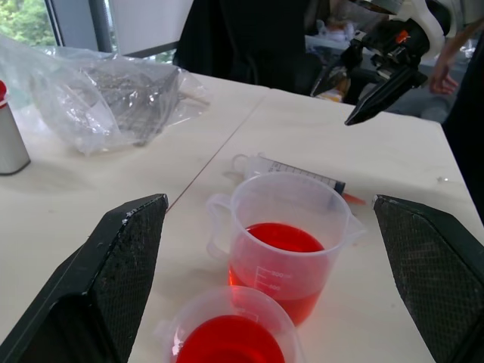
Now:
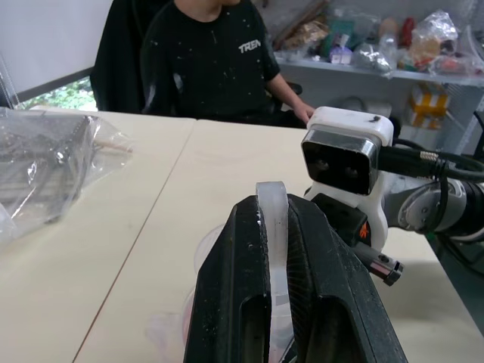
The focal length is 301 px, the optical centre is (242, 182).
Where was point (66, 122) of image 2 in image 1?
[160, 69]
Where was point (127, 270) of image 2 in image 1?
[194, 187]
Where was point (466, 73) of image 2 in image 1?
out of view
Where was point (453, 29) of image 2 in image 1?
out of view
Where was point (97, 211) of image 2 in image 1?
[175, 144]
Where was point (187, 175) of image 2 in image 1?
[254, 129]
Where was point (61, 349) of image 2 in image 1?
hidden
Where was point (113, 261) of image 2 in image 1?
[184, 180]
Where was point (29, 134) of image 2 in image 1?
[133, 73]
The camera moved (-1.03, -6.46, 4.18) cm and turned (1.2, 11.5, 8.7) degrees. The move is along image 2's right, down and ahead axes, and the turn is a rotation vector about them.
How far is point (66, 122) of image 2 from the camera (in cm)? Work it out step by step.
Same point in image 1: (160, 69)
Lens distortion: small
Corrected for the turn = (160, 69) rotated by (-1.2, -11.5, -8.7) degrees = (74, 86)
Disparity in y = 86 − 122 = -36 px
Pixels from centre = 86 − 182 = -96 px
Depth = (focal length × move down − pixels from centre × move ahead) ÷ disparity = (301 × (-6.46) − (-96) × 4.18) ÷ (-36) = (-1944.46 − (-401.28)) ÷ (-36) = -1543.18 ÷ (-36) = 42.9 cm
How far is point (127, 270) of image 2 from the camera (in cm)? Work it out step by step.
Same point in image 1: (194, 187)
Lens distortion: small
Corrected for the turn = (194, 187) rotated by (-1.2, -11.5, -8.7) degrees = (131, 206)
Disparity in y = 206 − 270 = -64 px
Pixels from centre = 206 − 182 = 24 px
Depth = (focal length × move down − pixels from centre × move ahead) ÷ disparity = (301 × (-6.46) − 24 × 4.18) ÷ (-64) = (-1944.46 − 100.32) ÷ (-64) = -2044.78 ÷ (-64) = 31.9 cm
